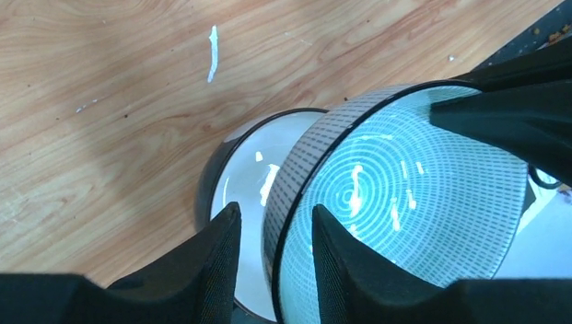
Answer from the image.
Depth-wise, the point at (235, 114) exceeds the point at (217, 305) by 0.159 m.
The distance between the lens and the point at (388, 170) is 0.168 m.
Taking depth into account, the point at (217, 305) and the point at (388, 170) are 0.101 m apart.
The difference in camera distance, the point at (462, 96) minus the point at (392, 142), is -0.024 m.
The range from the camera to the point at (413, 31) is 0.310 m.
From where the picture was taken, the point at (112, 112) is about 0.217 m away.
